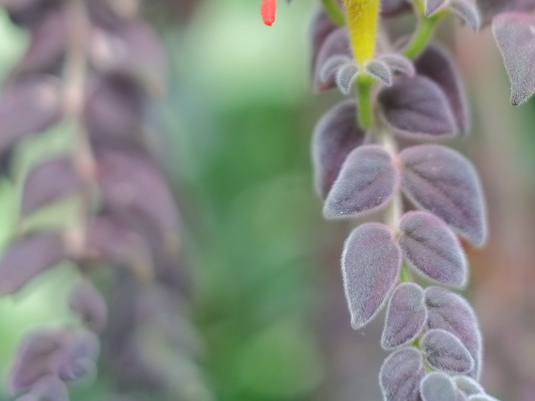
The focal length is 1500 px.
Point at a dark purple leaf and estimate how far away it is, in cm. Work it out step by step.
Position in the image: (369, 270)
Edge pixels: (360, 328), (375, 224)
Span in pixels = √((375 − 360)² + (328 − 224)²) = 105 px
Real span ≈ 1.4 cm
Distance = focal length × real span ÷ span in pixels = 1500 × 1.4 ÷ 105 = 20.0 cm
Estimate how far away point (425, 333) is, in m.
0.201
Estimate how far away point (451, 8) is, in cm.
22.2
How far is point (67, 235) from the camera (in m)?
0.258
